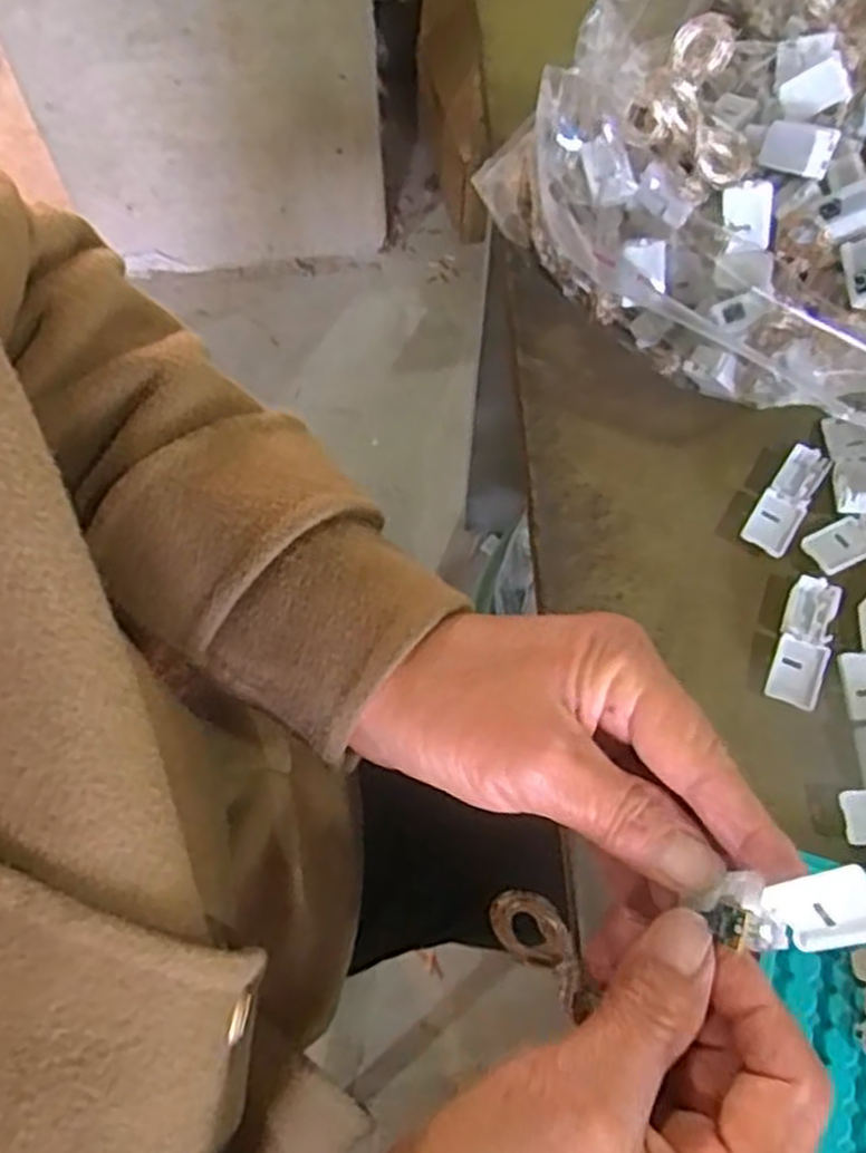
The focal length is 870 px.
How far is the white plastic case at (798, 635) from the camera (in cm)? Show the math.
Edge pixels: (821, 577), (788, 705)
Real size ≈ 5.4 cm
Apparent size = √((821 - 788)² + (705 - 577)²) = 132 px
Depth = focal length × real size / apparent size = 870 × 5.4 / 132 = 35.6 cm
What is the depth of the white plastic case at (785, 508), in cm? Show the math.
Edge pixels: (816, 448), (759, 550)
Real size ≈ 5.1 cm
Apparent size = √((816 - 759)² + (550 - 448)²) = 117 px
Depth = focal length × real size / apparent size = 870 × 5.1 / 117 = 37.9 cm
